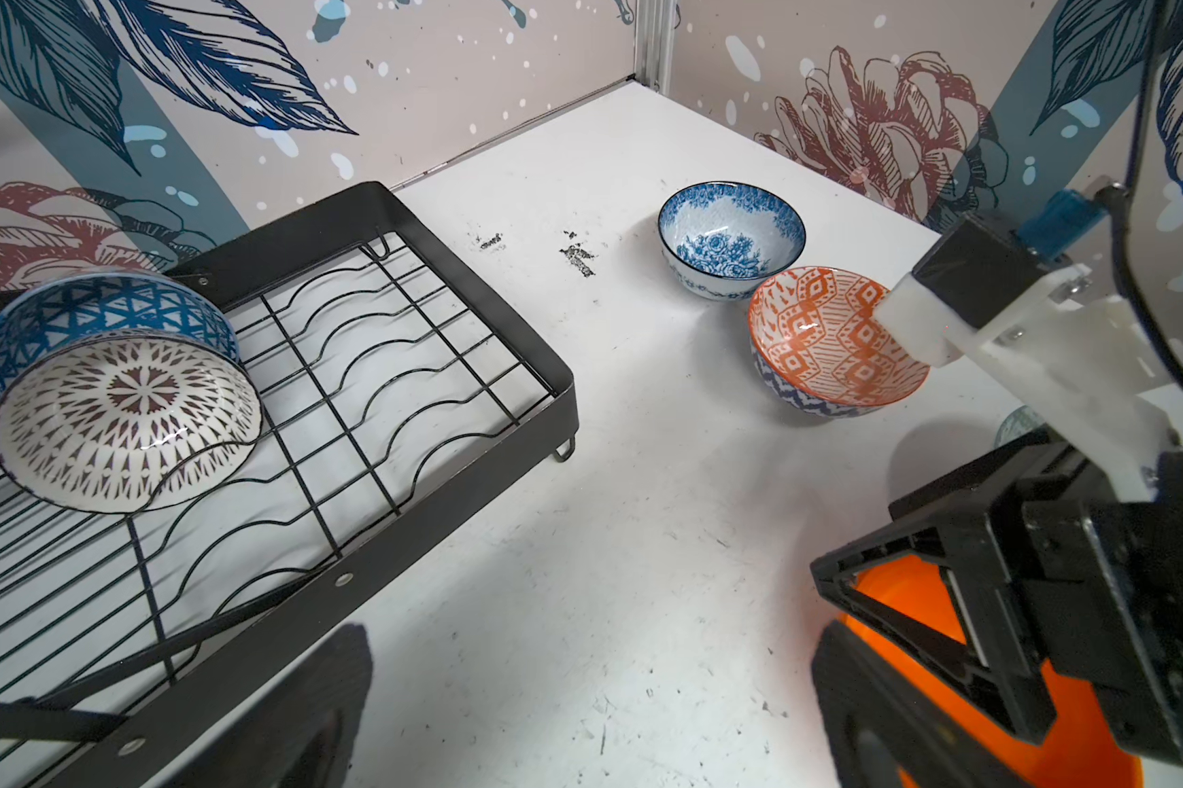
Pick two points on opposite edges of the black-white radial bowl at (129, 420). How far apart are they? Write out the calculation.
Physical size ≈ 10.4 cm
Opposite edges: (120, 334), (132, 512)
Size in pixels = √((132 - 120)² + (512 - 334)²) = 178 px
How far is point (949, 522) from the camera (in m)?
0.138
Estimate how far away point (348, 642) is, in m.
0.088
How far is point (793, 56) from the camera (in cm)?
53.6
